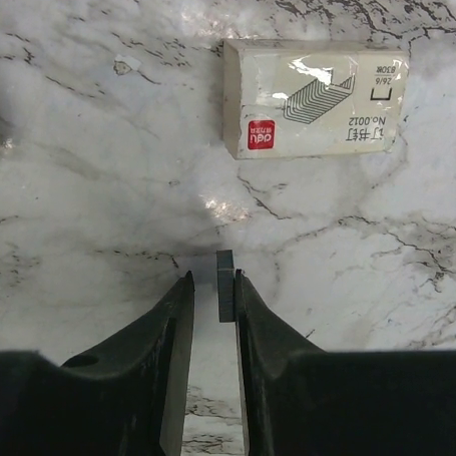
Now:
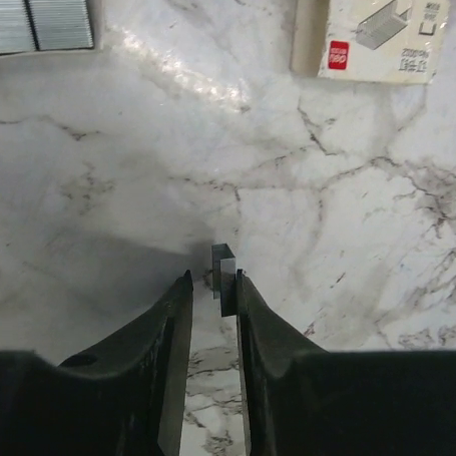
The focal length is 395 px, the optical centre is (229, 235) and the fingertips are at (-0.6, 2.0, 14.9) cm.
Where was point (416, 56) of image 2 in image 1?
[368, 124]
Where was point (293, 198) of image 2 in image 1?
[241, 263]
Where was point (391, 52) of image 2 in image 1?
[333, 123]
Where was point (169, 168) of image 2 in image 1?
[96, 243]
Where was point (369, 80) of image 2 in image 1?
[305, 155]
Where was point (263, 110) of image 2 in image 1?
[195, 182]
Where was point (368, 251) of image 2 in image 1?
[343, 307]
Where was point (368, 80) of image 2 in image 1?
[304, 155]
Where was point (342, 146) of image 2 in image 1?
[298, 209]
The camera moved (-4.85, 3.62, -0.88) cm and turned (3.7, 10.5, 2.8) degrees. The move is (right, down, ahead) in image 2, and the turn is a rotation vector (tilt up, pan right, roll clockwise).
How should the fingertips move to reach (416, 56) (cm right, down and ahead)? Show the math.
In image 1: (368, 124)
Lens distortion: small
Corrected for the turn = (368, 124) rotated by (-3.7, -10.5, -2.8) degrees = (285, 151)
Parallax in x = 285 - 416 = -131 px
Pixels from centre = 285 - 229 = 56 px
Depth = (focal length × move right - pixels from centre × move ahead) / parallax = (395 × (-4.85) - 56 × (-0.88)) / (-131) = (-1915.75 - (-49.28)) / (-131) = -1866.47 / (-131) = 14.2 cm
Right of the camera ≈ 6.9 cm
Down from the camera ≈ -6.6 cm
Offset = (right, down, depth) - fingertips = (6.9, -6.6, 14.2) - (-0.6, 2.0, 14.9) = (7.5, -8.6, -0.7) cm
Between the fingers? no
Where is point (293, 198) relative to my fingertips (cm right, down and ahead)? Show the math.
In image 1: (241, 263)
Lens distortion: small
Corrected for the turn = (241, 263) rotated by (-3.7, -10.5, -2.8) degrees = (170, 290)
Parallax in x = 170 - 293 = -123 px
Pixels from centre = 170 - 229 = -59 px
Depth = (focal length × move right - pixels from centre × move ahead) / parallax = (395 × (-4.85) - (-59) × (-0.88)) / (-123) = (-1915.75 - 51.92) / (-123) = -1967.67 / (-123) = 16.0 cm
Right of the camera = (x - centre x) × depth / focal length = (293 - 229) × 16.0 / 395 = 2.6 cm
Down from the camera = (y - centre y) × depth / focal length = (198 - 235) × 16.0 / 395 = -1.5 cm
Offset = (right, down, depth) - fingertips = (2.6, -1.5, 16.0) - (-0.6, 2.0, 14.9) = (3.2, -3.5, 1.1) cm
Between the fingers? no
